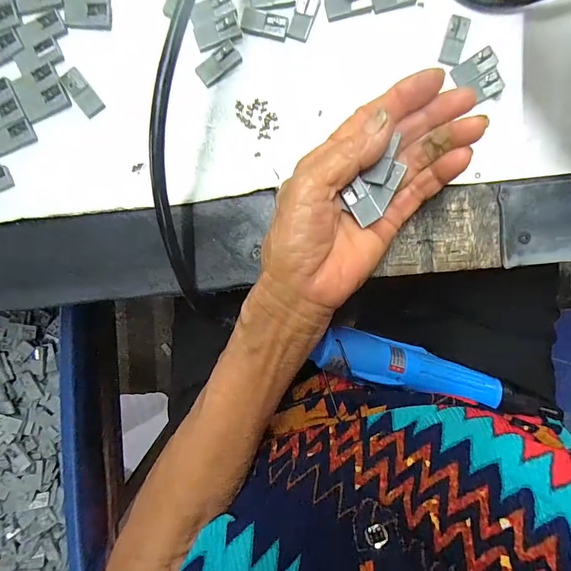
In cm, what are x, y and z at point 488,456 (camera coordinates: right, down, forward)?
(11.4, 9.6, 20.9)

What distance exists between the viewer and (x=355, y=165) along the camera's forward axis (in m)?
0.184

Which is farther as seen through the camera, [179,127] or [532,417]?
[532,417]

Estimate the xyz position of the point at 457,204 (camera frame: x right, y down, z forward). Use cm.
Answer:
(11.1, -5.2, 24.1)

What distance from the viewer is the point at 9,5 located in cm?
22.4

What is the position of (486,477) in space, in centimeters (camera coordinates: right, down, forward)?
(10.8, 10.4, 20.2)

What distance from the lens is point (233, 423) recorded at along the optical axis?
0.215 m

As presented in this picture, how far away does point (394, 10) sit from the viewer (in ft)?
0.758

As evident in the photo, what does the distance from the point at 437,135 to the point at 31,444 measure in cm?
45.9

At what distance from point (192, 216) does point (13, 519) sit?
1.360 feet

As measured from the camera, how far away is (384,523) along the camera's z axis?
0.667 feet

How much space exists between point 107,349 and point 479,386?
1.258 feet

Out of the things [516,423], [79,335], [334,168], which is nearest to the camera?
[334,168]

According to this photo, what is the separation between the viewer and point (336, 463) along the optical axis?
0.227m

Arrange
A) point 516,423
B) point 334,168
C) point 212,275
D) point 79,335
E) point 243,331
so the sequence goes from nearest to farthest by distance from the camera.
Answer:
1. point 334,168
2. point 243,331
3. point 212,275
4. point 516,423
5. point 79,335

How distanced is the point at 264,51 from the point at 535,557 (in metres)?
0.306

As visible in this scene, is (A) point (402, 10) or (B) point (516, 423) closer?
(A) point (402, 10)

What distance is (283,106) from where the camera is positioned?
23.3 cm

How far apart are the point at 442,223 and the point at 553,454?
0.147 metres

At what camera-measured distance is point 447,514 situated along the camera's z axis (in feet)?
0.634

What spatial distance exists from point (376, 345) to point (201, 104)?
0.676 feet

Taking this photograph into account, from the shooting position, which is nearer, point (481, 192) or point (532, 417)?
point (481, 192)

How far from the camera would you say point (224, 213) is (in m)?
0.226
